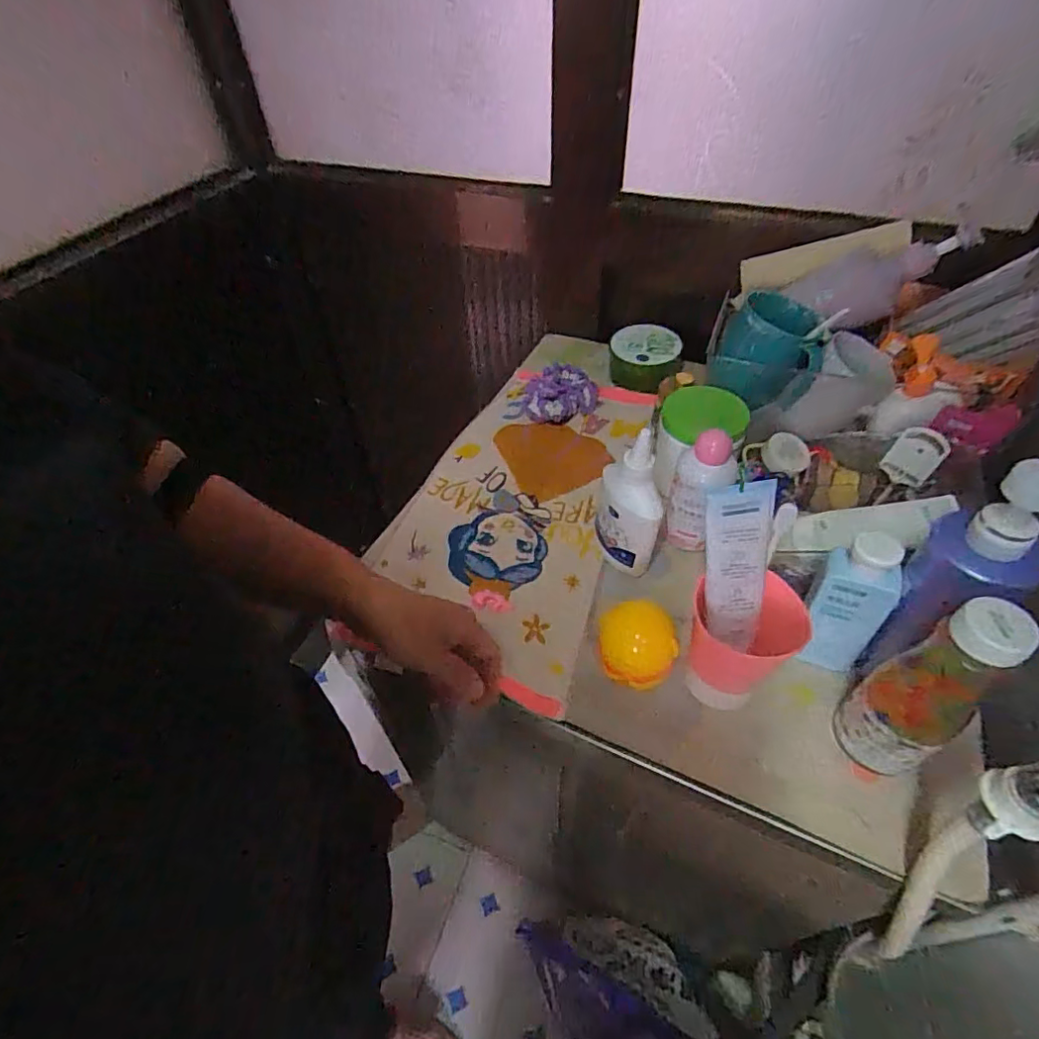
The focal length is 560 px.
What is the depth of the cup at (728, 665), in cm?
48.1
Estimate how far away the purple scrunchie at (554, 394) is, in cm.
78.5
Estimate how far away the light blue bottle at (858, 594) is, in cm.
47.0
